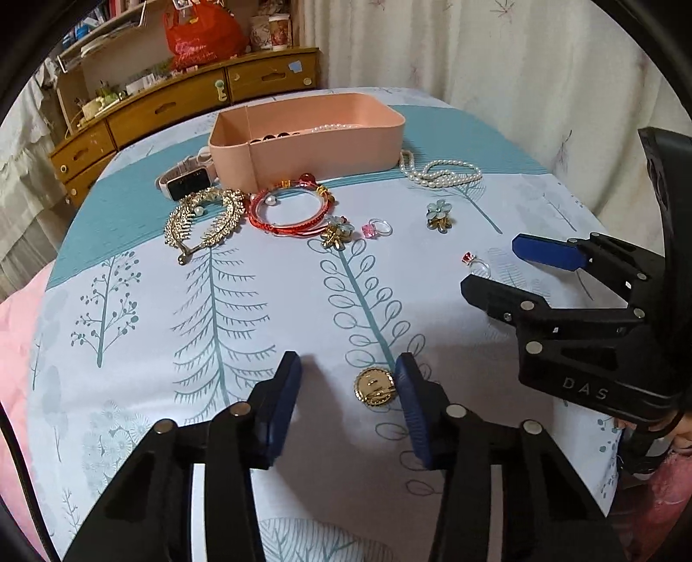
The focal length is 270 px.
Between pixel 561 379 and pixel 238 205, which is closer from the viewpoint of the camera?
pixel 561 379

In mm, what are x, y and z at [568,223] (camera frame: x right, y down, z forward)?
(239, -74, 202)

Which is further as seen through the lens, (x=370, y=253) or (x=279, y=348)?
(x=370, y=253)

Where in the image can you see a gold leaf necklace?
(203, 221)

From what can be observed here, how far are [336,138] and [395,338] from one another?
15.5 centimetres

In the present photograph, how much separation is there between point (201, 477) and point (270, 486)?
0.118 feet

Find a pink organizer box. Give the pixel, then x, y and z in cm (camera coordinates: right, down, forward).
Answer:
(303,143), at (-3.1, -11.4, 17.8)

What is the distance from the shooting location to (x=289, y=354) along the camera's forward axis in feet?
0.38

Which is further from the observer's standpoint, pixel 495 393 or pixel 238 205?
pixel 238 205

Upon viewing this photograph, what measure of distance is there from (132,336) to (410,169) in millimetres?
264

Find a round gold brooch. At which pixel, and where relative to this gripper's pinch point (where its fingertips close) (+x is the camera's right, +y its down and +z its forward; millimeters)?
(374,386), offset (15, 9, -11)

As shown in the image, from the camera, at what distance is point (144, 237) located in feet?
0.59

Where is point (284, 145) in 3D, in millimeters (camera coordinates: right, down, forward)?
(-45, -111, 174)

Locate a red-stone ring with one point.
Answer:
(474,262)

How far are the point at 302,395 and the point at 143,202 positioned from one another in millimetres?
256

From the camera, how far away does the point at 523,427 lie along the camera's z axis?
6.2cm

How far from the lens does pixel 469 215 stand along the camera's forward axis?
0.19 meters

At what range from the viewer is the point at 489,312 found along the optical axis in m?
0.13

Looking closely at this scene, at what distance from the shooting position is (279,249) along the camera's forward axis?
0.552 feet

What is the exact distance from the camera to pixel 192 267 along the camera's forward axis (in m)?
0.16

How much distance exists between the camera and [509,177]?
23.8cm

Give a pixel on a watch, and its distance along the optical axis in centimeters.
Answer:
(186, 184), 19.7 centimeters

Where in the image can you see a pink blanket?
(17, 346)
